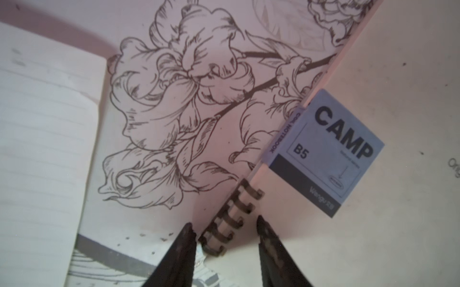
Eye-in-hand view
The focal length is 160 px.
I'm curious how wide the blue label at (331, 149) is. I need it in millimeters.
approx. 57 mm
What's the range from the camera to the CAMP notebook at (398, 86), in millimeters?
approx. 103 mm
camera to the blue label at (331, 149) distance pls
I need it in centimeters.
approx. 10.1 cm
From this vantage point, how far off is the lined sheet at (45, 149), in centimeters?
approx. 8.9 cm
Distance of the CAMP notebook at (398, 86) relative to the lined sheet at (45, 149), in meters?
approx. 0.213 m
